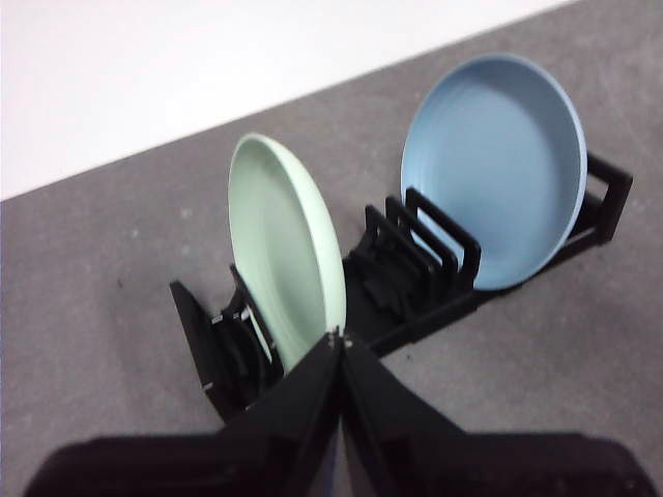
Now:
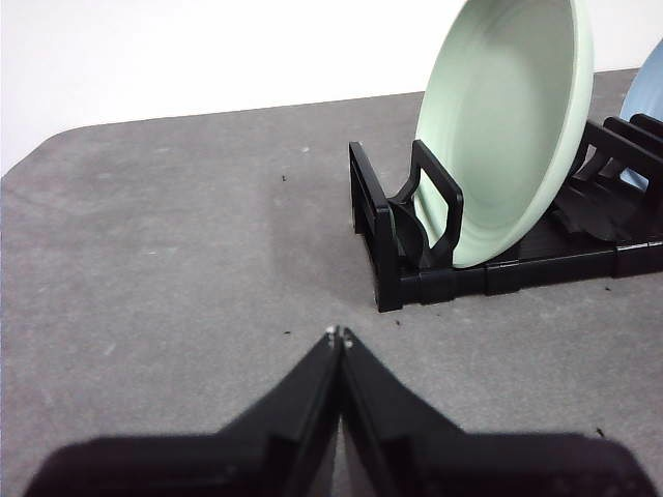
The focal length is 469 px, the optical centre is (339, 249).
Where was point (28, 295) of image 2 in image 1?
out of view
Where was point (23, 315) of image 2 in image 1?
out of view
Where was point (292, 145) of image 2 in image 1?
[120, 229]
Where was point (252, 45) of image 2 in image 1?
[42, 116]
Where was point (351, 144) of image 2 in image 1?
[172, 281]
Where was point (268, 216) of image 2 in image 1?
[115, 345]
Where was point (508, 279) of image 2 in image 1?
hidden
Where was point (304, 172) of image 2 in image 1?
[139, 269]
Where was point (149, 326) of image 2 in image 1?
out of view
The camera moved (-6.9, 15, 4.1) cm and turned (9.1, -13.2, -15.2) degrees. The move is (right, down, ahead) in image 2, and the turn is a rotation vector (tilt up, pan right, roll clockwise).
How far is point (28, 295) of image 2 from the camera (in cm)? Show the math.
Same point in image 1: out of view, so can't triangulate
Depth ≈ 35.7 cm
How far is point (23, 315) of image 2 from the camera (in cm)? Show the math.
Same point in image 1: out of view, so can't triangulate
Depth ≈ 33.8 cm
